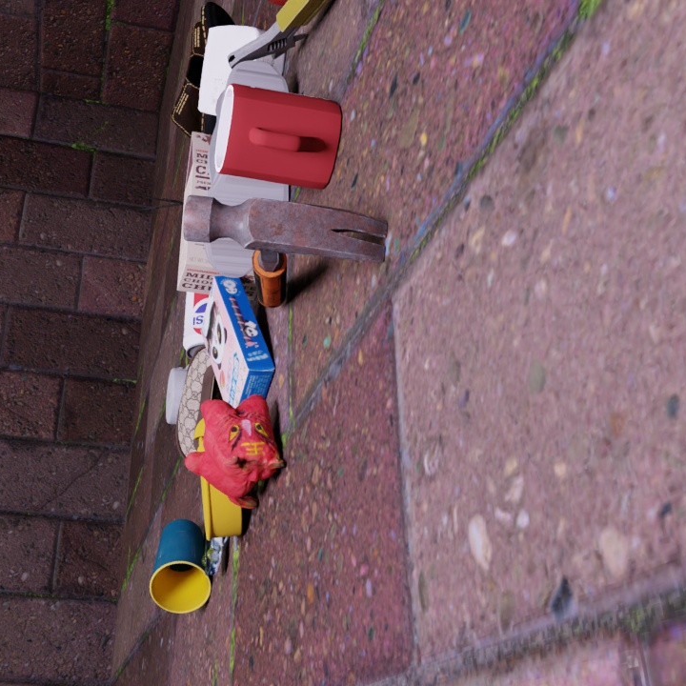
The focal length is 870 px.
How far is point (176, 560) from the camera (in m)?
1.13
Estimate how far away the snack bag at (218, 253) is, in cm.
106.4
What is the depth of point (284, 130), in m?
0.73
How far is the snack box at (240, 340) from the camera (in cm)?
97.4
